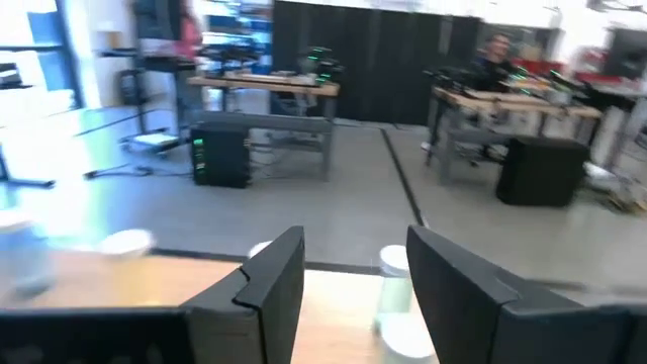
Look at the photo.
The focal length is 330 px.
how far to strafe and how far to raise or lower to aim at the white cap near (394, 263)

Right: 30 millimetres; down: 65 millimetres

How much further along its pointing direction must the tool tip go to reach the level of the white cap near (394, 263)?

~81 millimetres

